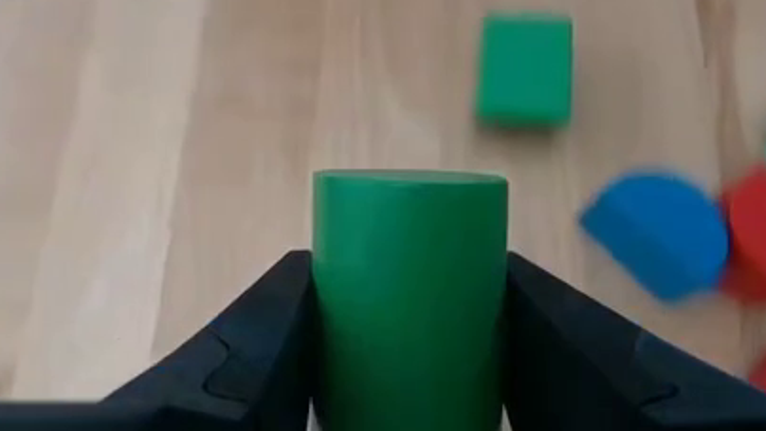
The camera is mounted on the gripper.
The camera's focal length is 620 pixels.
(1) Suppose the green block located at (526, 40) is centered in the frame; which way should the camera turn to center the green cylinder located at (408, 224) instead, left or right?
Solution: Left.
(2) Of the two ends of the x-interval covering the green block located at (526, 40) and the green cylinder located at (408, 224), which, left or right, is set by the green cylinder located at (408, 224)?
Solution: Left.
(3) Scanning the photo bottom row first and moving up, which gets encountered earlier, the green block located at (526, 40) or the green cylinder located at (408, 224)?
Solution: The green cylinder.
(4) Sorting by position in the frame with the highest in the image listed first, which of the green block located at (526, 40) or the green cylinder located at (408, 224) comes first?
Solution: The green block.
